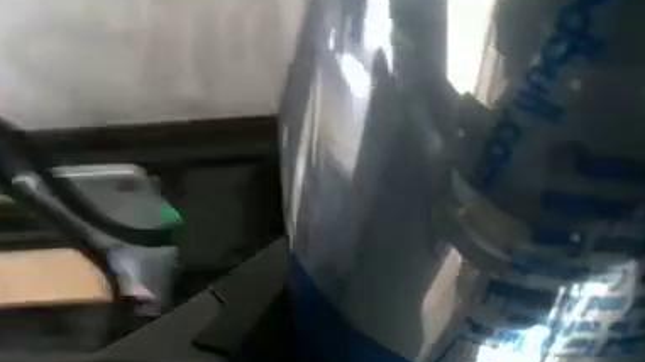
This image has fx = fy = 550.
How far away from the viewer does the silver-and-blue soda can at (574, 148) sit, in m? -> Looks like 0.044 meters.
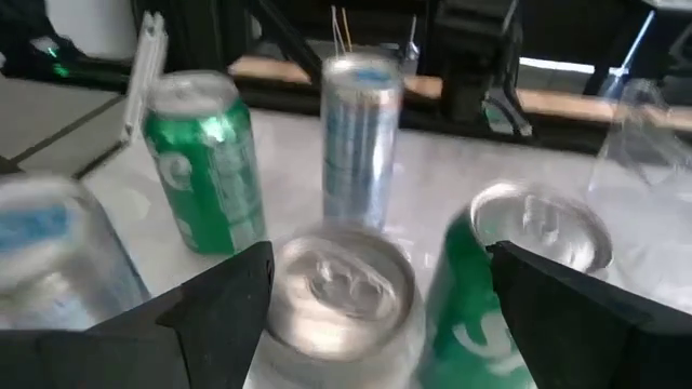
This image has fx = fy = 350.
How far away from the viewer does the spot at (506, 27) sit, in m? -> Looks like 0.347 meters.
